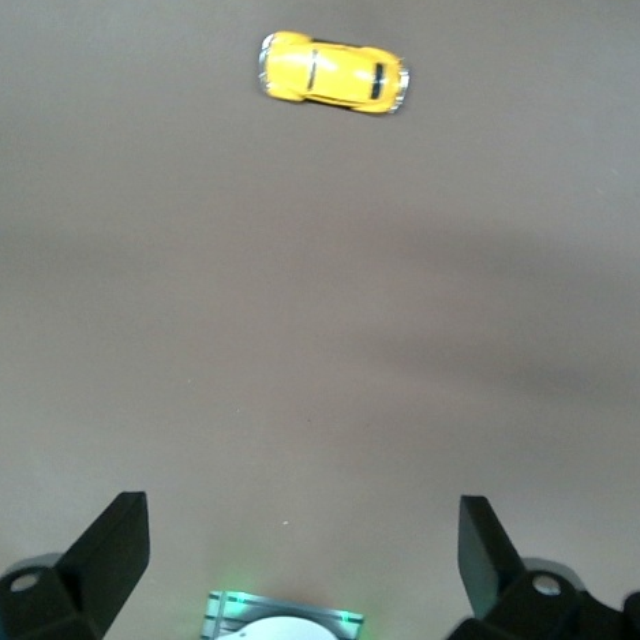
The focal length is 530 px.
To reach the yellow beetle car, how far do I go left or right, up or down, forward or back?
The fingertips need to go 2.7 centimeters right, 20.6 centimeters up and 25.3 centimeters forward.
